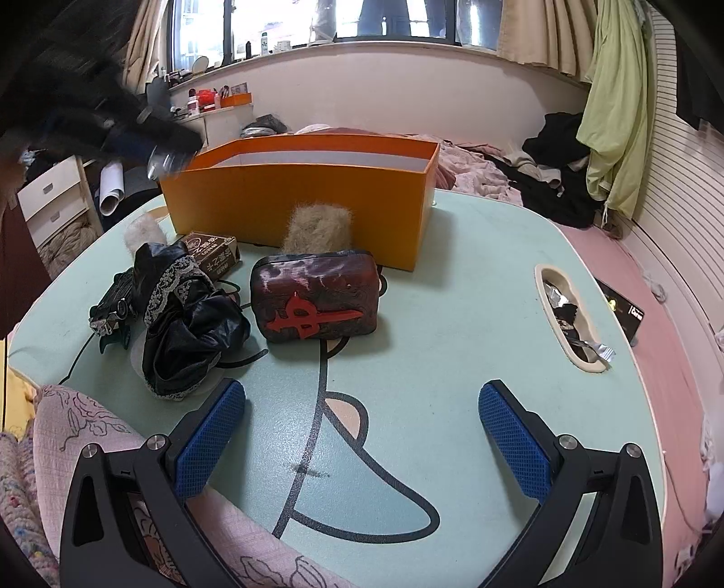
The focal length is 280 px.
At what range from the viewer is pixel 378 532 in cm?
7.3

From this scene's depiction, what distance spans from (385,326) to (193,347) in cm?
9.6

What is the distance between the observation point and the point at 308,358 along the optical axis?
5.18 inches

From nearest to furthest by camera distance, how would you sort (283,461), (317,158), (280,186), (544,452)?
1. (544,452)
2. (283,461)
3. (280,186)
4. (317,158)

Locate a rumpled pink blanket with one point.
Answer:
(470, 169)

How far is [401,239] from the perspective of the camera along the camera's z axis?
0.168 m

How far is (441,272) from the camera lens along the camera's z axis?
18.3 cm

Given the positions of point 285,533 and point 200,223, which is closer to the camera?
point 285,533

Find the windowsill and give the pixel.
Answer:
(226,69)

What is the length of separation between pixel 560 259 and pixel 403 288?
15.9cm

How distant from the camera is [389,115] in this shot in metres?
1.167

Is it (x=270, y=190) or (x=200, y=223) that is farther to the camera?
(x=200, y=223)

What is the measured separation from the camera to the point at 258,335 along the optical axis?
142 mm

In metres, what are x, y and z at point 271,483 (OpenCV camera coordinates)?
(-0.034, 0.068, 0.086)

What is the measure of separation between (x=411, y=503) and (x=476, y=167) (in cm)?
103.4

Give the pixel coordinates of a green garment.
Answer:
(615, 114)

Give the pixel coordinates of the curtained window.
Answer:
[363,18]

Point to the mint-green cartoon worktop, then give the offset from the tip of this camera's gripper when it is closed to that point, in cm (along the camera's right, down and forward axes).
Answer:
(452, 316), offset (5.1, -2.9, 2.2)

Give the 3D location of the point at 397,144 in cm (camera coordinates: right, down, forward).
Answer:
(3.5, -15.3, 23.5)

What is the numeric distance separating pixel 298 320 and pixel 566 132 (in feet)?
4.224

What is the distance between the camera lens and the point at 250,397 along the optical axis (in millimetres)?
114

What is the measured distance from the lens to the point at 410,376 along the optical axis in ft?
0.405
